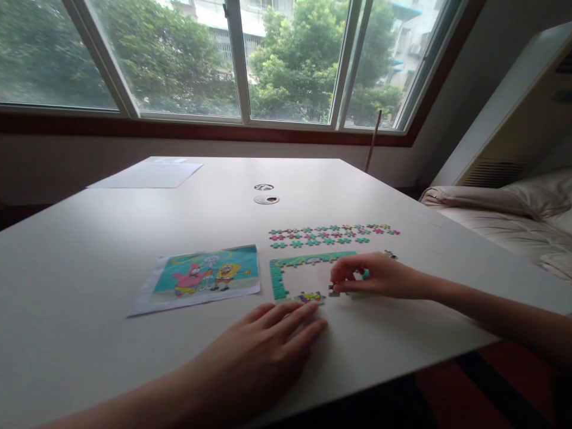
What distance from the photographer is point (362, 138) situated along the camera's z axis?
1.56 m

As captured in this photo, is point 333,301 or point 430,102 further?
point 430,102

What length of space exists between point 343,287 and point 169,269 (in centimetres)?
25.5

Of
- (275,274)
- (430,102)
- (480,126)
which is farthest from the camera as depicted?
(430,102)

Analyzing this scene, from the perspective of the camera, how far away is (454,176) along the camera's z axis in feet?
4.61

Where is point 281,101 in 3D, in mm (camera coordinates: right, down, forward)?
(-148, -6436, 7763)

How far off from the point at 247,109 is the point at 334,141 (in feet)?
2.47

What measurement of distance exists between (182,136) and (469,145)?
2.33 metres

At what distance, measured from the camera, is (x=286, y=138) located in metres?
1.56

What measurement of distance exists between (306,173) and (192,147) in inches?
49.87

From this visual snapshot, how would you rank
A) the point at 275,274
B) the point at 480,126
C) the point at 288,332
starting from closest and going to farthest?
the point at 288,332 → the point at 275,274 → the point at 480,126

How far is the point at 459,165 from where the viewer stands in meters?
1.37

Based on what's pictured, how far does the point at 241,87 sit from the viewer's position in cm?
120.7

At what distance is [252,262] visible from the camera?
0.30 meters

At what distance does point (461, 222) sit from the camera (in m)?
1.03

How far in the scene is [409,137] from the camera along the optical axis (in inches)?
64.86

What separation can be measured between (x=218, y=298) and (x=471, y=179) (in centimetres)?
208.4

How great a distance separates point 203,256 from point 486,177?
210.1cm

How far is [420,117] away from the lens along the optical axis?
153.2 cm

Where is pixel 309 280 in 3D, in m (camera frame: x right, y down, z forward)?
(0.036, 0.129, 0.273)

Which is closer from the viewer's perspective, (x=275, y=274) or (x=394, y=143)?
(x=275, y=274)

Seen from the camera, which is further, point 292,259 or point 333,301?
point 292,259

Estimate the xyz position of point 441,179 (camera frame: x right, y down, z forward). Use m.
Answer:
(1.470, -0.444, 1.550)
